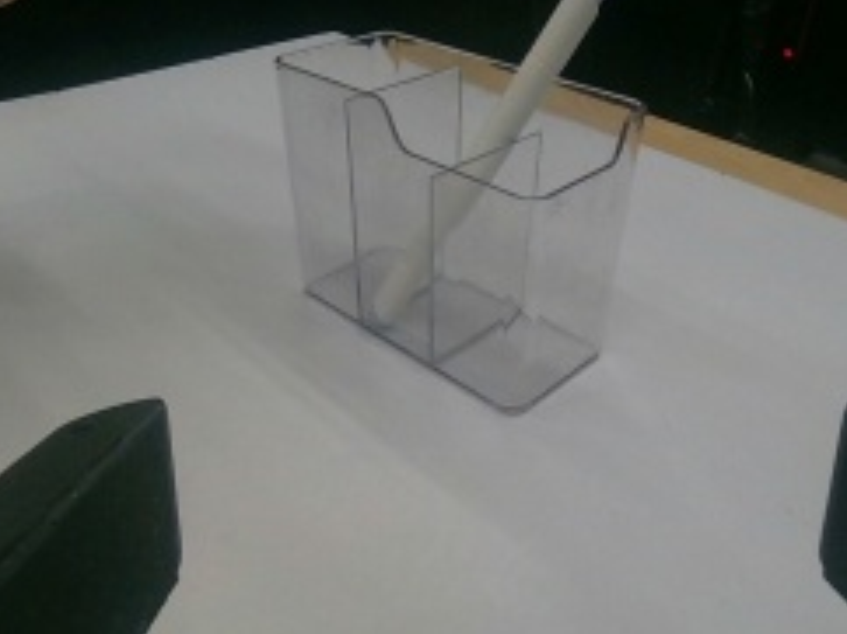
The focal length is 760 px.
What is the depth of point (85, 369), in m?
0.297
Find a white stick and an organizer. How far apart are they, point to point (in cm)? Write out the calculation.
White stick: pixel (572, 19), depth ≈ 25.5 cm
Organizer: pixel (505, 218), depth ≈ 23.2 cm
Offset in the image plane ≈ 7.7 cm
Depth offset = 25.5 − 23.2 = 2.3 cm
Total distance = √(offset in the image plane² + depth offset²) = √(7.7² + 2.3²) = 8.0 cm
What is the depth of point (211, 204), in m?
0.413
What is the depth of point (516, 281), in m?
0.244
